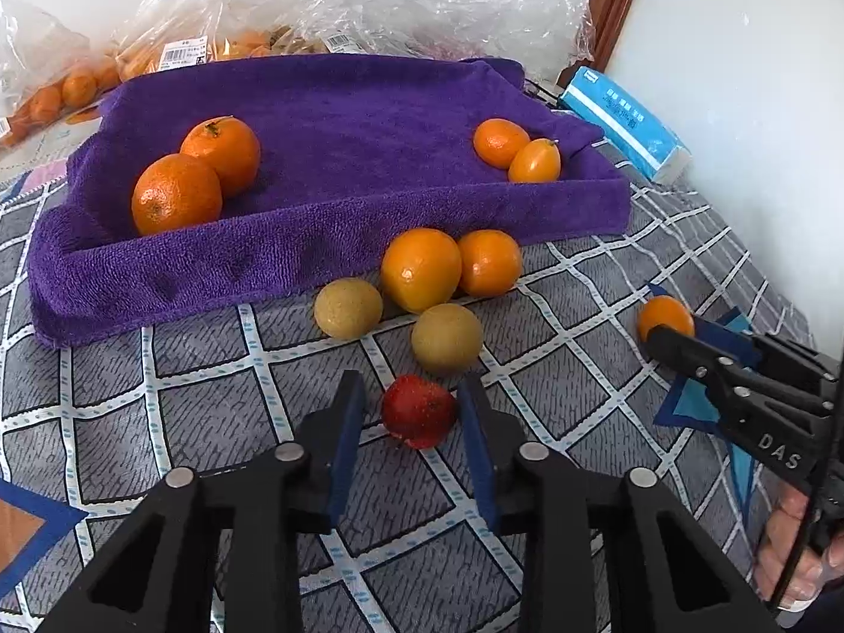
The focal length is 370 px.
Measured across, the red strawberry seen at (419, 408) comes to 2.4 cm.
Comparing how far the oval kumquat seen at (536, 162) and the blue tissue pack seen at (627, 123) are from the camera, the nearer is the oval kumquat.
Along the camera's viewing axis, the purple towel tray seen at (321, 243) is 13.5 cm out.
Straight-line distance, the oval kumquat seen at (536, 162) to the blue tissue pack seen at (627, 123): 22.6 cm.
